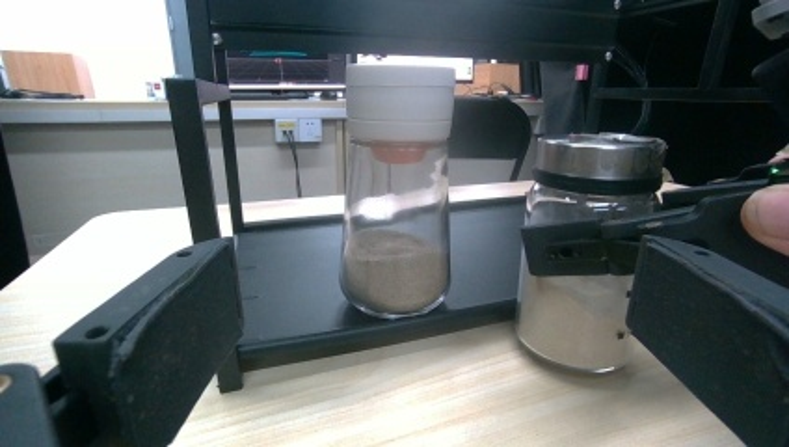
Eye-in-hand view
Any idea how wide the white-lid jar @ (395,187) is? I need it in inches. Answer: Approximately 2.5 in
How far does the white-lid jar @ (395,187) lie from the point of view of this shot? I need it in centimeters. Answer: Approximately 23.6 cm
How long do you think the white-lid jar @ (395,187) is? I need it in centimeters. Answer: Approximately 14.8 cm
